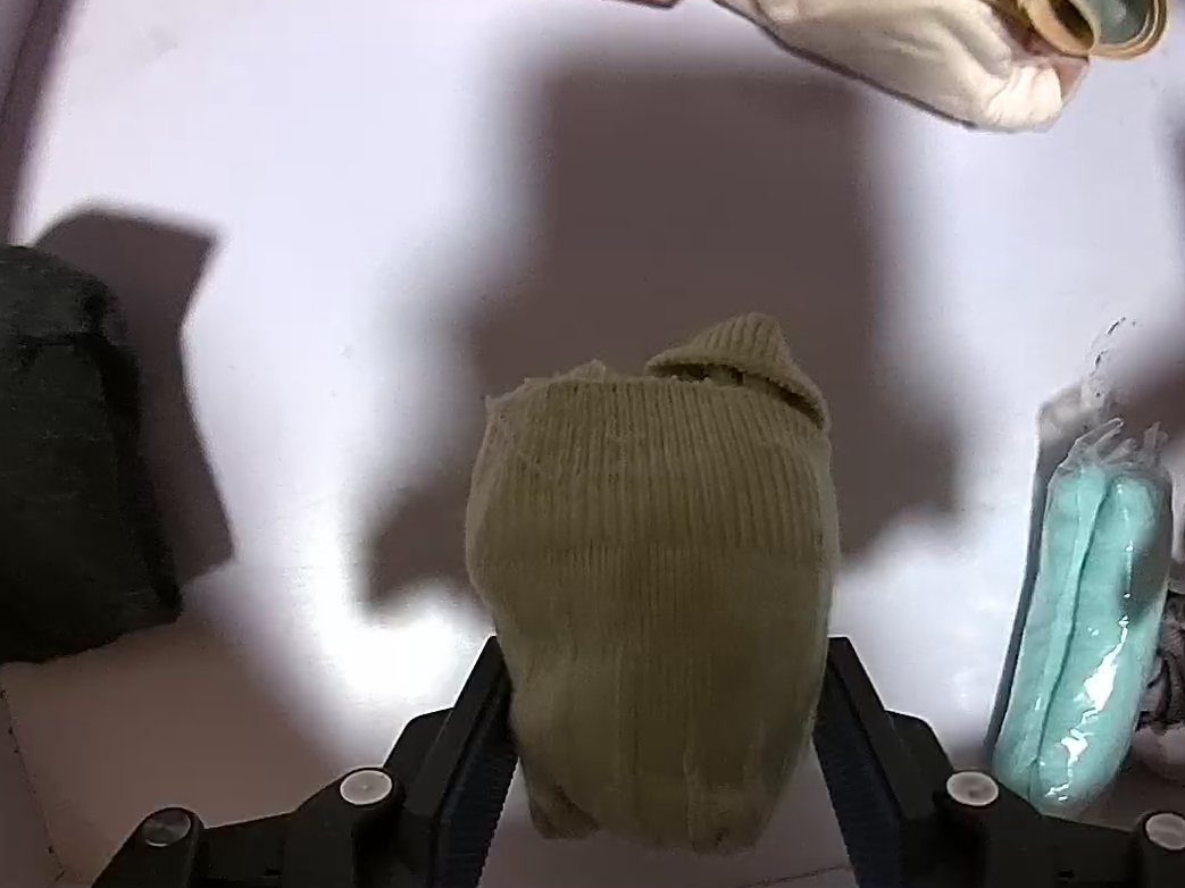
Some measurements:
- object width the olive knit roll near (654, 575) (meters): 0.055
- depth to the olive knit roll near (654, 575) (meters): 0.099
